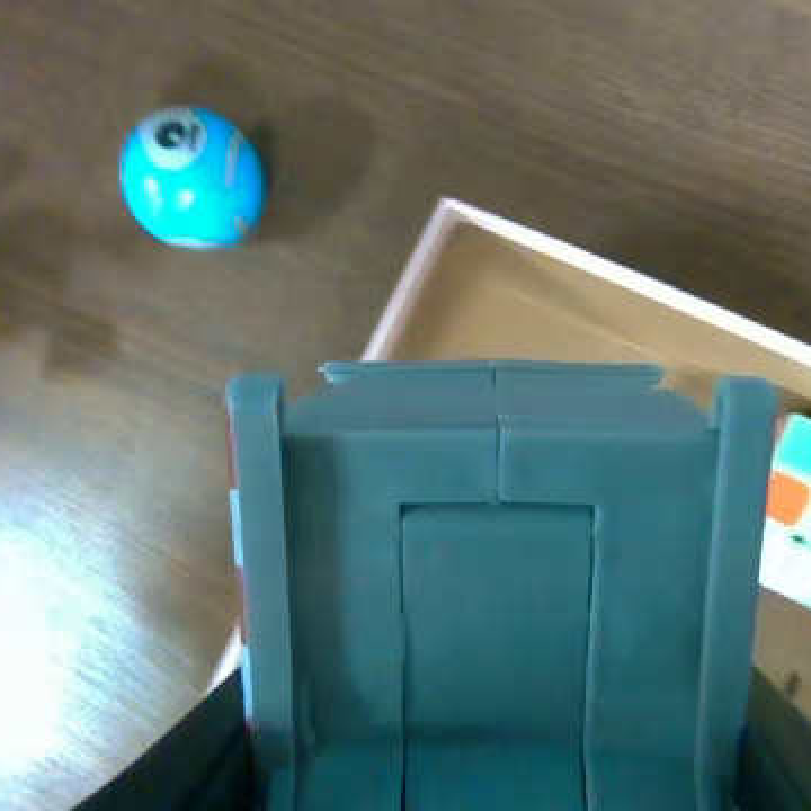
[request] check: width of the blue ball seen at (x=194, y=183) < 0.12m?
[reply] yep
[request] Compute the depth of the blue ball seen at (x=194, y=183) in camera coordinates. Reply in plain English.
[reply] The estimated depth of the blue ball seen at (x=194, y=183) from the camera is 0.303m.
